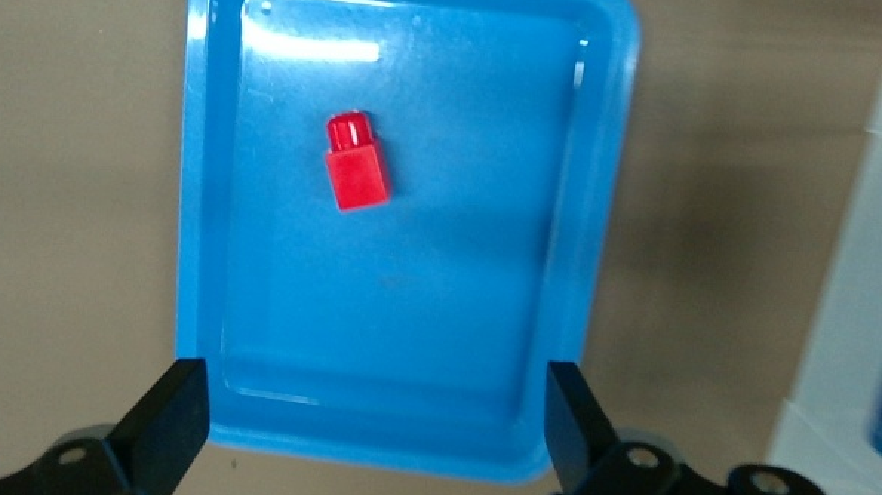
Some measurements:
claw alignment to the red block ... Left by 2.4 cm / up by 5.6 cm
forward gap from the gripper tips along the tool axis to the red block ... 19.5 cm
